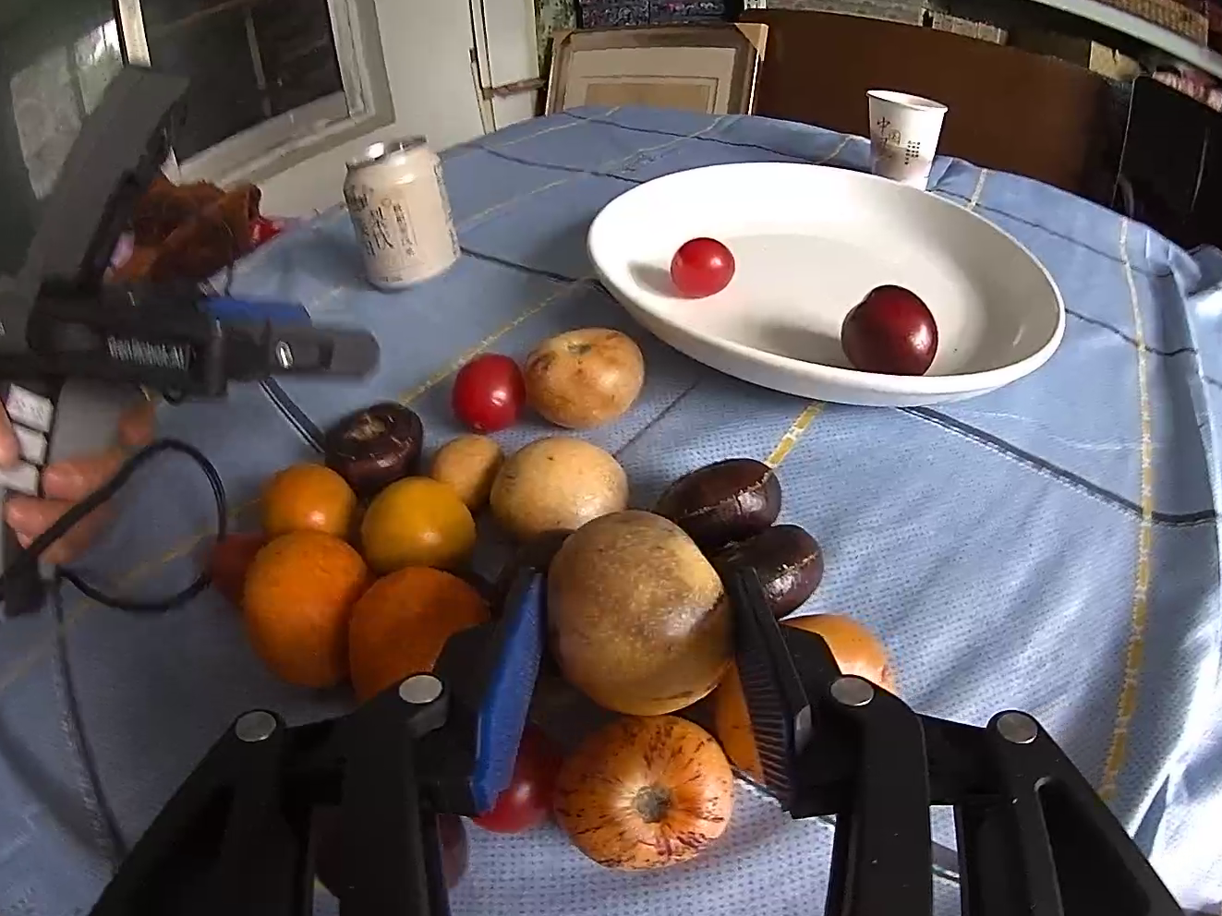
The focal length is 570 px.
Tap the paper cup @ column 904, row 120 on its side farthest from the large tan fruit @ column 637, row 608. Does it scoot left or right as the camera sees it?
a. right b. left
b. left

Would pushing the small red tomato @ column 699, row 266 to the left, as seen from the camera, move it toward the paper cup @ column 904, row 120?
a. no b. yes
a. no

